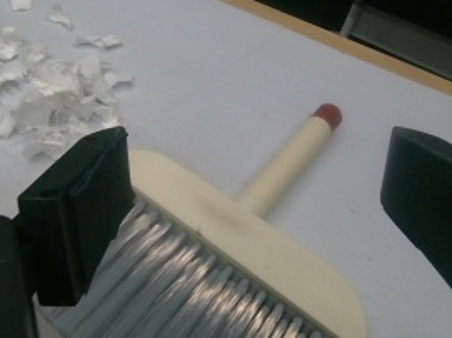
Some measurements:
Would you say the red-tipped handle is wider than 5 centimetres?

no

